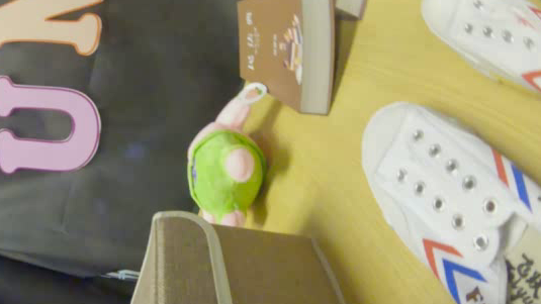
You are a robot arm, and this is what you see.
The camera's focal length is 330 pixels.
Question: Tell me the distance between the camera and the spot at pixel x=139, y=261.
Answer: ~934 millimeters

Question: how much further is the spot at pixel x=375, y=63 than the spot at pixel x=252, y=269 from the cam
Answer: ~89 millimeters

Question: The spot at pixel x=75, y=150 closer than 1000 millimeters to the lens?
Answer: Yes

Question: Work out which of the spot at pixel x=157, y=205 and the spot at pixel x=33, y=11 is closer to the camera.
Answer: The spot at pixel x=33, y=11

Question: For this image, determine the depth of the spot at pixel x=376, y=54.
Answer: ~329 millimeters

